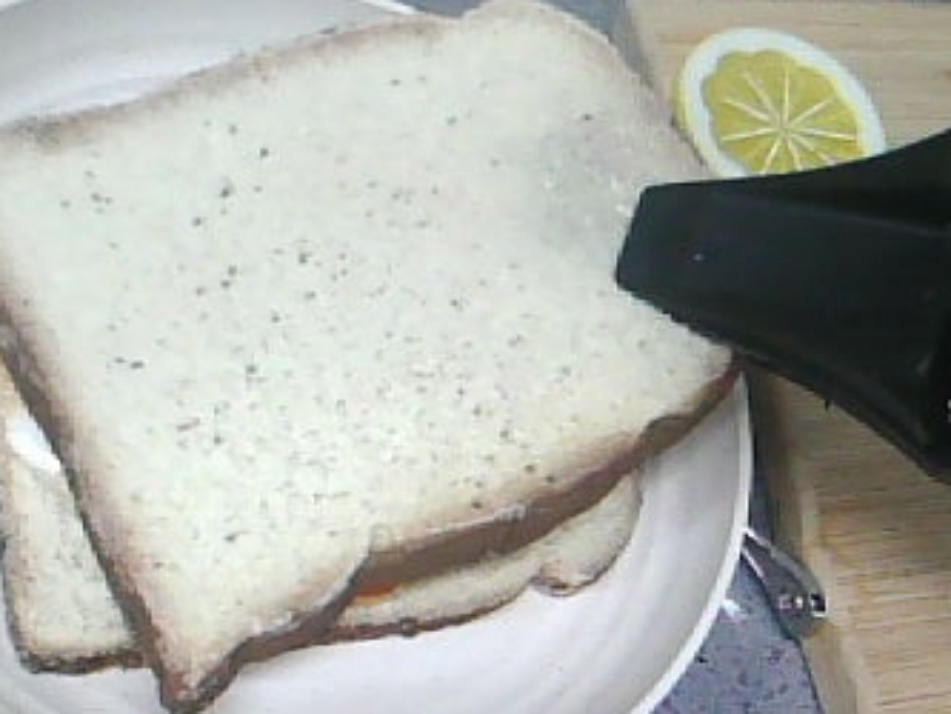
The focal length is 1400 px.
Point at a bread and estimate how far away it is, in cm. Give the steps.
Pixel: (329, 355)
Edges: (247, 58), (489, 553)
Size in pixels = √((489 - 247)² + (553 - 58)²) = 551 px
Real size ≈ 10.6 cm
Distance = focal length × real size / size in pixels = 1400 × 10.6 / 551 = 26.9 cm
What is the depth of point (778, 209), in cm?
25.1
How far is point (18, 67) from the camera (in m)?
0.297
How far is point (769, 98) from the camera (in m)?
0.358
